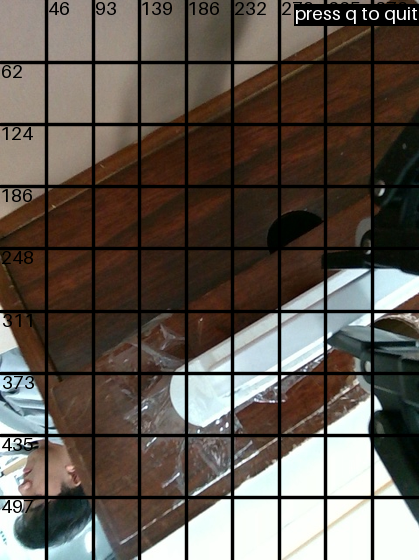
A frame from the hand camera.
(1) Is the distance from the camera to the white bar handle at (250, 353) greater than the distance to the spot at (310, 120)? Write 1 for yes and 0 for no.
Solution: 0
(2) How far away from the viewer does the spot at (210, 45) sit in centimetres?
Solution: 20.4 centimetres
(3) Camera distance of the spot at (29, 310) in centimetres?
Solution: 21.8 centimetres
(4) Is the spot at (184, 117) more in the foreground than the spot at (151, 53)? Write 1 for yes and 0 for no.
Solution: 0
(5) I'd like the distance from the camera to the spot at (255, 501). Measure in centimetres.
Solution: 18.9 centimetres
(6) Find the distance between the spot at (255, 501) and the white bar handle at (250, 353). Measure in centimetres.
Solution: 10.1 centimetres
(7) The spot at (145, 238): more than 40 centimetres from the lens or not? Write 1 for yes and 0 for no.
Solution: 0
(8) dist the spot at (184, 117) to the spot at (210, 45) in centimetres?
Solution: 5.1 centimetres
